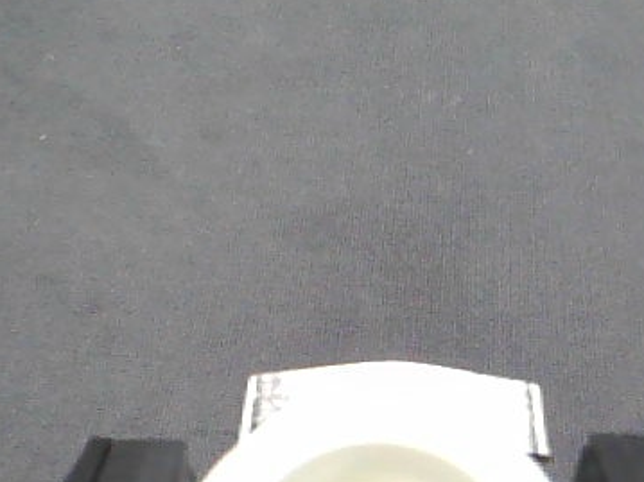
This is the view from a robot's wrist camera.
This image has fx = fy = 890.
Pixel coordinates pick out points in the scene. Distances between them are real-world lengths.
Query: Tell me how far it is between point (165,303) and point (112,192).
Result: Approx. 0.093m.
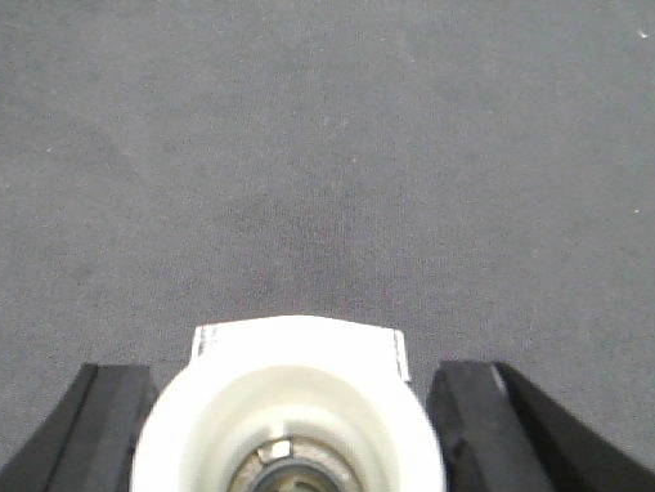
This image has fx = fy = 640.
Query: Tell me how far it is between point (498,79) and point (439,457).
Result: Approx. 0.608m.
